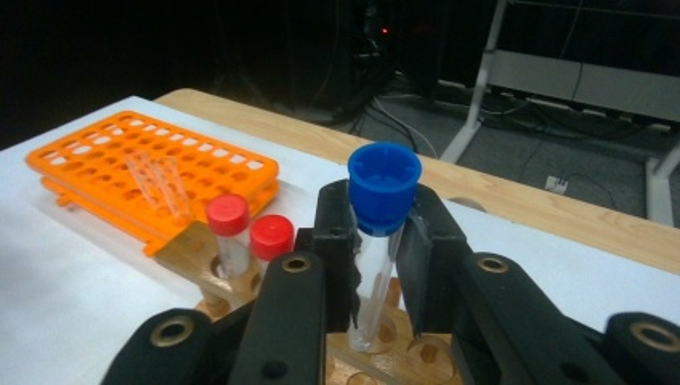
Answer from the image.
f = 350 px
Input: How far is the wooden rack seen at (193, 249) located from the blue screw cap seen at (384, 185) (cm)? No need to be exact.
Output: 17 cm
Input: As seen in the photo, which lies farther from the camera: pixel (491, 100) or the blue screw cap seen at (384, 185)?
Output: pixel (491, 100)
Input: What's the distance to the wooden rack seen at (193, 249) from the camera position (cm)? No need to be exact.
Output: 21 cm
